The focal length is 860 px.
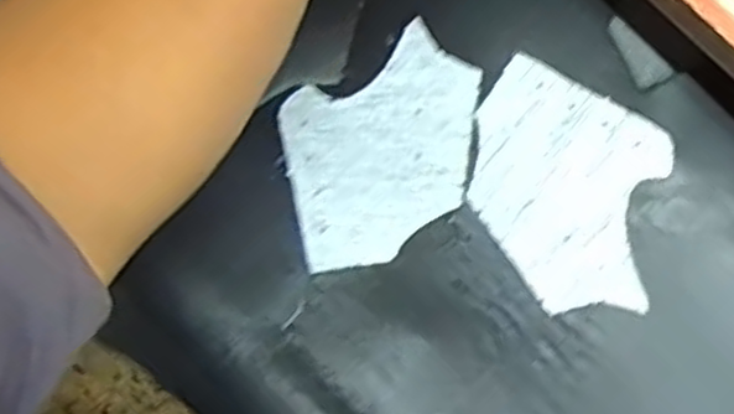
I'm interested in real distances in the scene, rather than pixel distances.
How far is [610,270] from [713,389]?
7.6cm

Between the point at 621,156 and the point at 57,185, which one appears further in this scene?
the point at 621,156

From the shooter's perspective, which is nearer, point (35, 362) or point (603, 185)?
point (35, 362)

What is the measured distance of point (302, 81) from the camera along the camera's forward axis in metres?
0.467

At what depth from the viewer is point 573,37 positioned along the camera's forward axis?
45.9cm

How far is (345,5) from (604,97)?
0.152m

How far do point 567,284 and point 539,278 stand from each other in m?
0.015

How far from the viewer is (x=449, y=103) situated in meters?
0.462

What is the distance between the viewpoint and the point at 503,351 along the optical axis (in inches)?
16.95

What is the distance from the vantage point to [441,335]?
0.430 metres

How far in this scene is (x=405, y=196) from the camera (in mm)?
450

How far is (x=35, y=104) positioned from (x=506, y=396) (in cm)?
25.3

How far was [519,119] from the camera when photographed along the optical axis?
45.4 cm

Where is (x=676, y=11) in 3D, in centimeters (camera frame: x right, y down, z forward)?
(14.9, -9.4, 39.9)

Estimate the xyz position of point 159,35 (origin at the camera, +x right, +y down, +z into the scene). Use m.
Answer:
(-0.069, -0.058, 0.295)

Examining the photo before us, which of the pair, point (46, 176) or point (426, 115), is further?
point (426, 115)

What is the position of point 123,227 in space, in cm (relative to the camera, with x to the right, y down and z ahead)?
(-9.3, 0.7, 34.3)

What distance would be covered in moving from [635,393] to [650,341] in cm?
2.7

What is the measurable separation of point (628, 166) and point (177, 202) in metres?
0.228

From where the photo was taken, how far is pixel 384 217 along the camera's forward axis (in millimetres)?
447

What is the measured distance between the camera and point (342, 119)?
46.3cm
